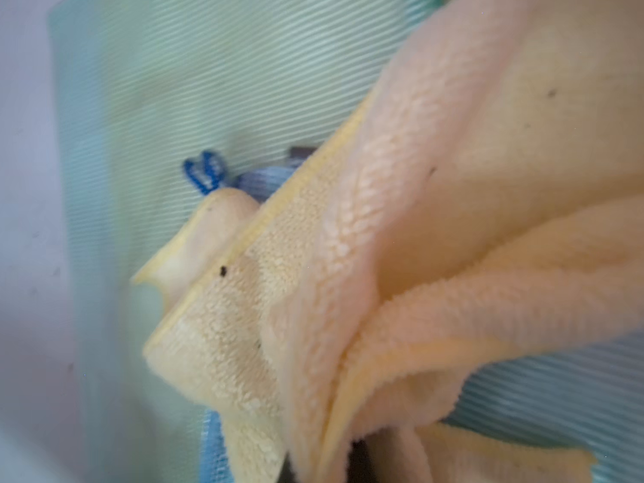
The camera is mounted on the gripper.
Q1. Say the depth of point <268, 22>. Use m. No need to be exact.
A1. 0.13 m.

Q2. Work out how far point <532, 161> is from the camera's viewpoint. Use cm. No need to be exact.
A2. 8 cm.

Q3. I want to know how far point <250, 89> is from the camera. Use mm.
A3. 131 mm.

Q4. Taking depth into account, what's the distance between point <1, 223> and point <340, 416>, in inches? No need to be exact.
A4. 11 in.

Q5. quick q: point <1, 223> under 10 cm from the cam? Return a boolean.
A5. False

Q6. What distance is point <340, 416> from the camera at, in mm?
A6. 67 mm.

